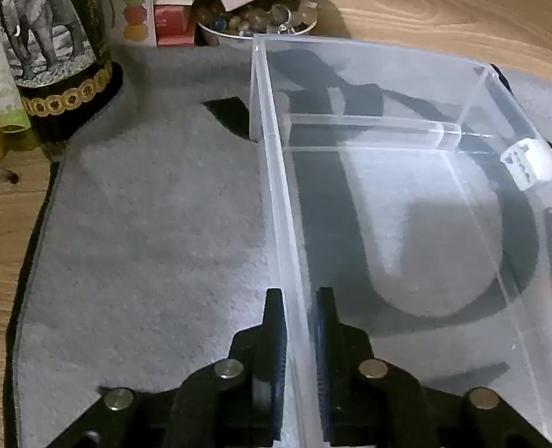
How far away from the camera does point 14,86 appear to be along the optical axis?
0.189 m

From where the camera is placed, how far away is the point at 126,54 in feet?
0.756

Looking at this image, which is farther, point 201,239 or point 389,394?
point 201,239

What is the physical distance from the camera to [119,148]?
214mm

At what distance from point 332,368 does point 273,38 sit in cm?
16.8

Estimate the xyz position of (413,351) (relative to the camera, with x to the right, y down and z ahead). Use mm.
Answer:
(67, 64, 161)

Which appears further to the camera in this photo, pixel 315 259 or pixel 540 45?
pixel 540 45

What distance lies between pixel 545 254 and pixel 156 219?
0.721 ft

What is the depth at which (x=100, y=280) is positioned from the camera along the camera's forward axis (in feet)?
0.557

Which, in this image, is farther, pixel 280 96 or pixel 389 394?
pixel 280 96

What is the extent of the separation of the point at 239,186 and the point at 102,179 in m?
0.087

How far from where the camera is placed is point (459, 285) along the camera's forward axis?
0.184 meters

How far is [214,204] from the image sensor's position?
202 mm

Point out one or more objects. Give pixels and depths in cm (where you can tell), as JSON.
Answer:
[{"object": "grey mat", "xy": [155, 241], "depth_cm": 18.6}, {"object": "clear plastic bin", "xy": [417, 195]}]

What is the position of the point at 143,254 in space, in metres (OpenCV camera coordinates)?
(-0.070, 0.016, 0.181)

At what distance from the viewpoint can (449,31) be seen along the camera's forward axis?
349mm

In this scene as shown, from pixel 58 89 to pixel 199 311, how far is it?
5.96 inches

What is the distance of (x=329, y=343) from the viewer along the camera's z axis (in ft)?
0.288
